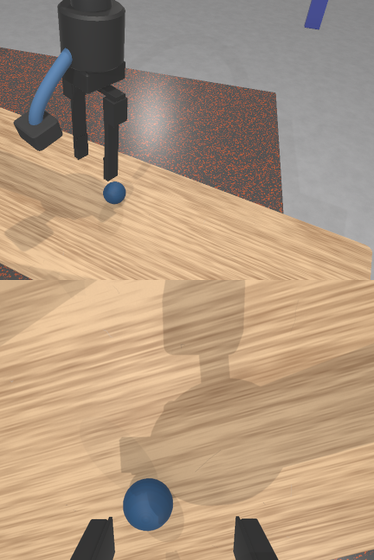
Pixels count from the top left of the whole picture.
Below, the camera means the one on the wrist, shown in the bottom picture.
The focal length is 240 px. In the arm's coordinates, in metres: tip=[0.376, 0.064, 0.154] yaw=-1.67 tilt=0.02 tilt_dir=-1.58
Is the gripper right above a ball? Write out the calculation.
Ball: at (148, 504)
Spot straight below the gripper: (172, 465)
Offset right in the picture ≈ -0.014 m
Offset up in the picture ≈ -0.010 m
Picture right, in the arm's axes = (cos(yaw), sin(yaw)) = (cos(-1.67), sin(-1.67)) = (-0.099, -0.995)
Picture up, in the arm's axes = (-sin(yaw), cos(yaw)) = (0.995, -0.099)
Move = offset right × picture right + offset up × picture up = -0.014 × (-0.099, -0.995) + (-0.010) × (0.995, -0.099) = (-0.009, 0.015) m
Target = tip + move = (0.376, 0.064) + (-0.009, 0.015) = (0.367, 0.079) m
Distance to move = √((-0.009)² + 0.015²) = 0.017 m
Lined up (within 0.02 m)? 0.017 < 0.02, so yes
